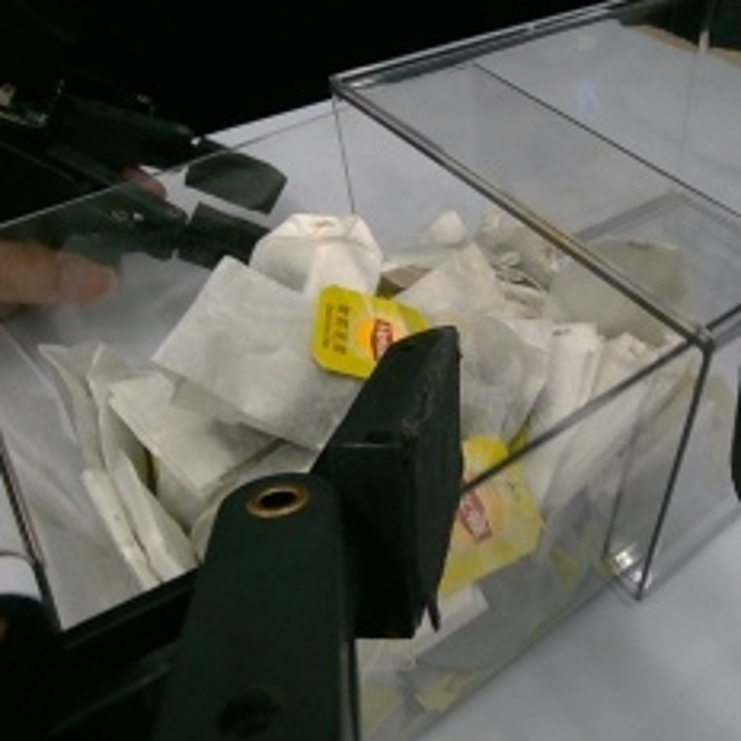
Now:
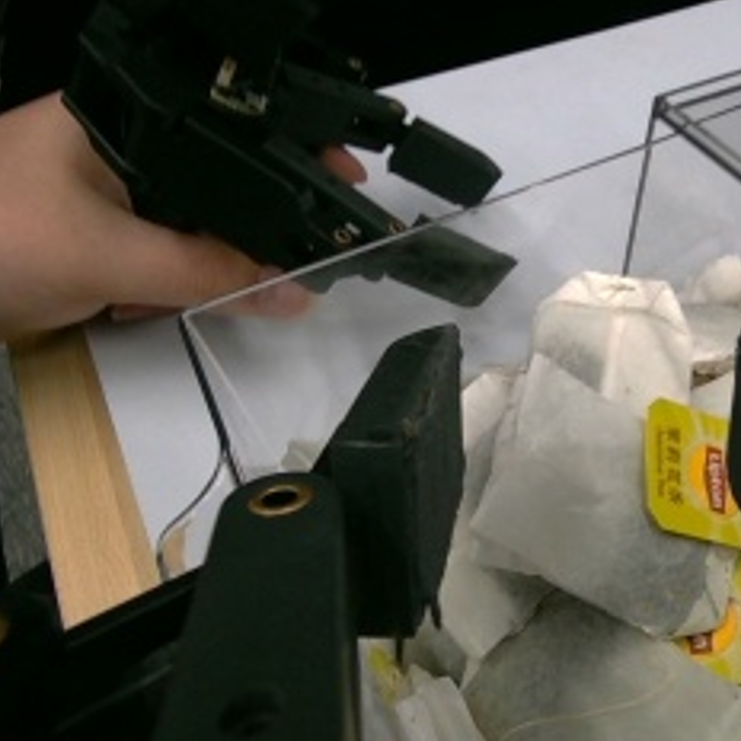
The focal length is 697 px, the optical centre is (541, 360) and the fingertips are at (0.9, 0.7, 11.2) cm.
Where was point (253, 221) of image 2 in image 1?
[40, 210]
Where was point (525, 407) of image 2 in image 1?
[209, 288]
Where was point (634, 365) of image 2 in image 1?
[331, 275]
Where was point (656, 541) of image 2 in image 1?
[321, 379]
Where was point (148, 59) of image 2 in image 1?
out of view
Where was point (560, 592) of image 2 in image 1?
[259, 434]
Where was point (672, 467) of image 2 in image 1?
[339, 330]
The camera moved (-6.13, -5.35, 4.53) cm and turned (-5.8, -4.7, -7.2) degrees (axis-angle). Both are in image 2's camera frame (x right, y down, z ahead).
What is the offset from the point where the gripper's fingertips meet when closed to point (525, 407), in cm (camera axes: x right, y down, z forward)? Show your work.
Match in image 1: (209, 288)
Lens distortion: small
With the camera's turn undone = (209, 288) rotated by (5.8, 4.7, 7.2) degrees = (287, 182)
Disparity in x = 287 - 525 = -238 px
Pixels from centre = 287 - 541 = -254 px
Depth = (focal length * move right - pixels from centre * move ahead) / disparity = (697 * (-6.13) - (-254) * 4.53) / (-238) = (-4272.61 - (-1150.62)) / (-238) = -3121.99 / (-238) = 13.1 cm
Right of the camera = (x - centre x) * depth / focal length = (525 - 541) * 13.1 / 697 = -0.3 cm
Down from the camera = (y - centre y) * depth / focal length = (407 - 360) * 13.1 / 697 = 0.9 cm
Offset = (right, down, depth) - fingertips = (-0.3, 0.9, 13.1) - (0.9, 0.7, 11.2) = (-1.2, 0.2, 1.9) cm
Between the fingers? no
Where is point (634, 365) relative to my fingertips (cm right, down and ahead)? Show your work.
Match in image 1: (331, 275)
Lens distortion: small
With the camera's turn undone = (331, 275) rotated by (5.8, 4.7, 7.2) degrees = (405, 183)
Disparity in x = 405 - 634 = -229 px
Pixels from centre = 405 - 541 = -136 px
Depth = (focal length * move right - pixels from centre * move ahead) / disparity = (697 * (-6.13) - (-136) * 4.53) / (-229) = (-4272.61 - (-616.08)) / (-229) = -3656.53 / (-229) = 16.0 cm
Right of the camera = (x - centre x) * depth / focal length = (634 - 541) * 16.0 / 697 = 2.1 cm
Down from the camera = (y - centre y) * depth / focal length = (365 - 360) * 16.0 / 697 = 0.1 cm
Offset = (right, down, depth) - fingertips = (2.1, 0.1, 16.0) - (0.9, 0.7, 11.2) = (1.2, -0.6, 4.8) cm
Between the fingers? no
